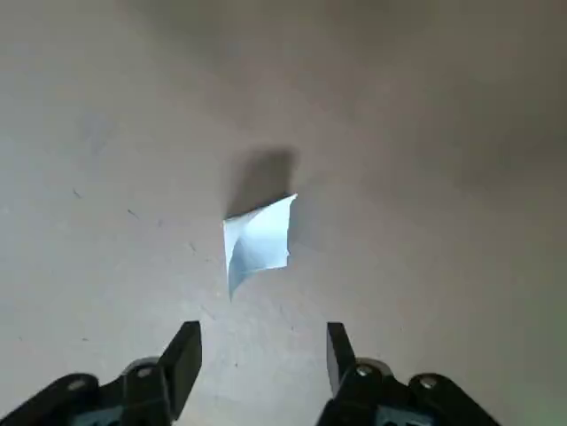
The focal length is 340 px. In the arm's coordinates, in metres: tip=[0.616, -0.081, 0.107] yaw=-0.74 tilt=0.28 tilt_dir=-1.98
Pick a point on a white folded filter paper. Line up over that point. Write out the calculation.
White folded filter paper: pixel (260, 240)
Going straight down, the gripper lands at: (260, 246)
Gap right in the picture ≈ -0.001 m
Gap up in the picture ≈ 0.004 m
Picture right, in the arm's axes = (cos(yaw), sin(yaw)) = (cos(-0.74), sin(-0.74)) = (0.738, -0.674)
Picture up, in the arm's axes = (-sin(yaw), cos(yaw)) = (0.674, 0.738)
Move = gap right × picture right + gap up × picture up = -0.001 × (0.738, -0.674) + 0.004 × (0.674, 0.738) = (0.002, 0.004) m
New position = tip + move = (0.616, -0.081) + (0.002, 0.004) = (0.618, -0.077) m
Length of the move = √(0.002² + 0.004²) = 0.004 m
Lined up before the move (within 0.02 m)? 0.004 < 0.02, so yes
